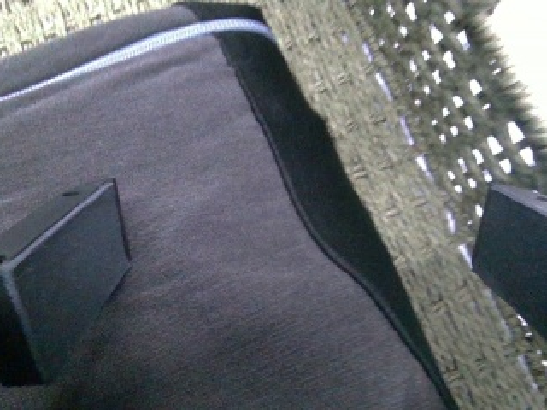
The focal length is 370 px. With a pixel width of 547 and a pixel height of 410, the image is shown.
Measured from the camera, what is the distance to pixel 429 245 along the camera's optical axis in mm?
166

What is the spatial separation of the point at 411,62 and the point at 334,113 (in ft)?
0.131

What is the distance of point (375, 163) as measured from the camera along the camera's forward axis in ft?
0.570

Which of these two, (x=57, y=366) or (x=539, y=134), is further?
(x=539, y=134)

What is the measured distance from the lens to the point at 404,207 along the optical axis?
0.169 m

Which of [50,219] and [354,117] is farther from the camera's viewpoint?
[354,117]

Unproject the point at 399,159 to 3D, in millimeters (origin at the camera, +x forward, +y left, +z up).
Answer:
(174, -59, 21)

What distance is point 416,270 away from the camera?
0.536 ft

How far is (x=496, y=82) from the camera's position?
0.119 meters

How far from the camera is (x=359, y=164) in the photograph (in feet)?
0.570

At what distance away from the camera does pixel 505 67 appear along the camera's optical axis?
115 mm

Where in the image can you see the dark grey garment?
[195,282]

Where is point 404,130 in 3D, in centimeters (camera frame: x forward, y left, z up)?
(17.7, -6.3, 3.6)

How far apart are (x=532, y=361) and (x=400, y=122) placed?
0.118 m

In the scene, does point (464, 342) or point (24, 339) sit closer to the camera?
point (24, 339)

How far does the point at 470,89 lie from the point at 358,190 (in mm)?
62

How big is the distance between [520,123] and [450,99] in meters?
0.033

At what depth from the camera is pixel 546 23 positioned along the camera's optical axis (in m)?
0.188
